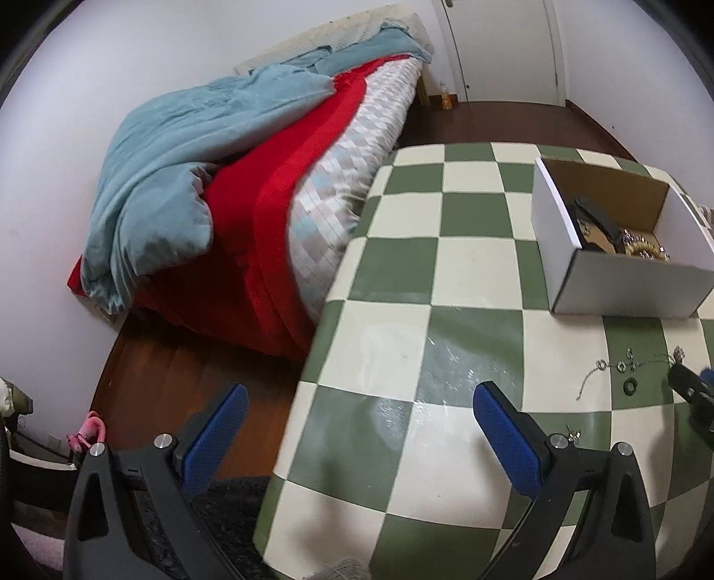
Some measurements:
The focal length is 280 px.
From where this photo was taken, how far away is the spot at pixel (570, 155)?
28.0 centimeters
What's the distance from my viewpoint to the spot at pixel (422, 500)?
13.8 centimeters
The spot at pixel (570, 155) from the spot at pixel (313, 181), distance?
40.2 centimeters
What is the depth value of the spot at pixel (347, 305)?
24.6 centimeters
